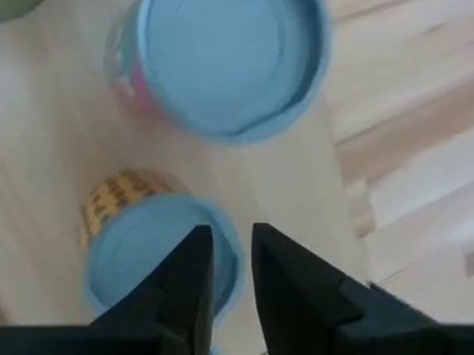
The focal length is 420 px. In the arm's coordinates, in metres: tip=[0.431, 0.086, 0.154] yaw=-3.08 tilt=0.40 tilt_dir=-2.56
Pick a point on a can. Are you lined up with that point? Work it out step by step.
Can: pixel (216, 60)
Going straight down, the gripper lands at: (171, 201)
Error right in the image ≈ 0.008 m
Error up in the image ≈ 0.050 m
Image right, in the arm's axes = (cos(yaw), sin(yaw)) = (cos(-3.08), sin(-3.08)) = (-0.998, -0.062)
Image up, in the arm's axes = (-sin(yaw), cos(yaw)) = (0.062, -0.998)
Move = error right × image right + error up × image up = 0.008 × (-0.998, -0.062) + 0.050 × (0.062, -0.998) = (-0.005, -0.050) m
New position = tip + move = (0.431, 0.086) + (-0.005, -0.050) = (0.426, 0.036) m
Length of the move = √((-0.005)² + (-0.050)²) = 0.050 m
Lined up (within 0.02 m)? 0.050 ≥ 0.02, so no
